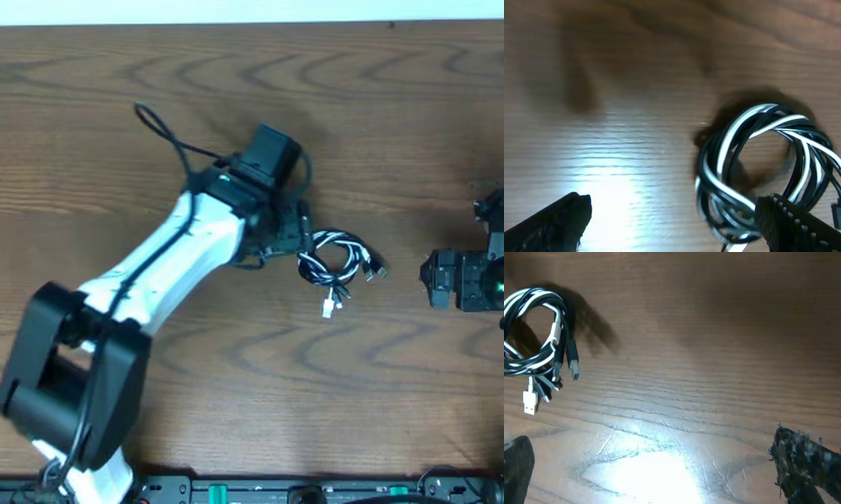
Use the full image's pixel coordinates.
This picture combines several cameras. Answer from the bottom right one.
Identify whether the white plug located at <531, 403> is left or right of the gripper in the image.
Left.

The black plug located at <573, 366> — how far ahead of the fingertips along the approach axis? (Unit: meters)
0.13 meters.

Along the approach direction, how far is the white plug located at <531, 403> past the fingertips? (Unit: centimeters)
Roughly 14 centimeters.

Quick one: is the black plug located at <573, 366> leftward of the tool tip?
Yes.

